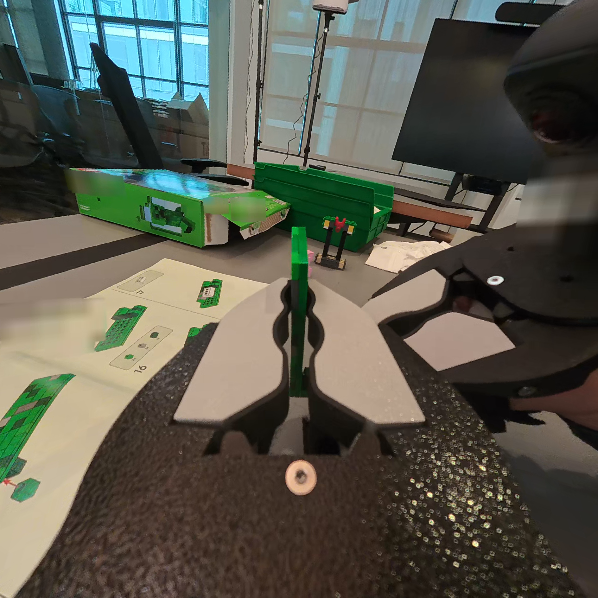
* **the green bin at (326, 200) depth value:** 0.521 m
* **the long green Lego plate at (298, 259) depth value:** 0.098 m
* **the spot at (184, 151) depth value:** 3.709 m
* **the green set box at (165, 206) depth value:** 0.407 m
